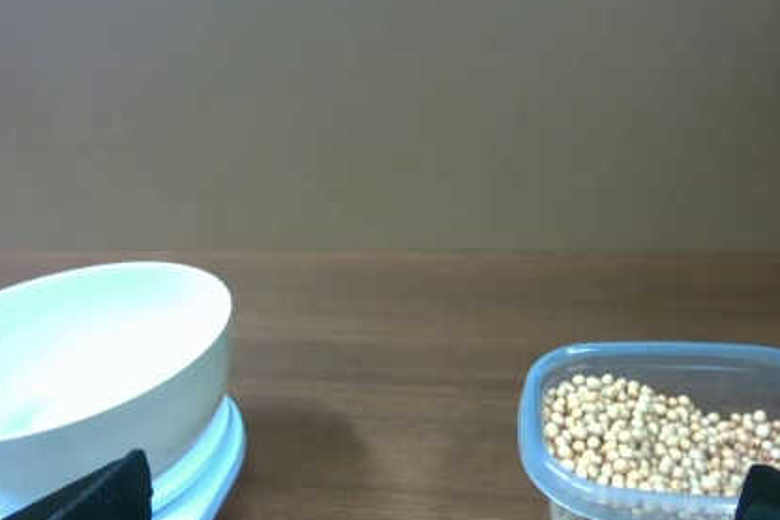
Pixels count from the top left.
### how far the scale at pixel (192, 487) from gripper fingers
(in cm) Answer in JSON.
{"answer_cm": 26.6}

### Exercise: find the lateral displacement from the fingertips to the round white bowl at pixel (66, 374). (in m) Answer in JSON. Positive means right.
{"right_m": -0.233}

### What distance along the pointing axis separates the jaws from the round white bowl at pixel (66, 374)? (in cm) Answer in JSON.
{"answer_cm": 23.5}

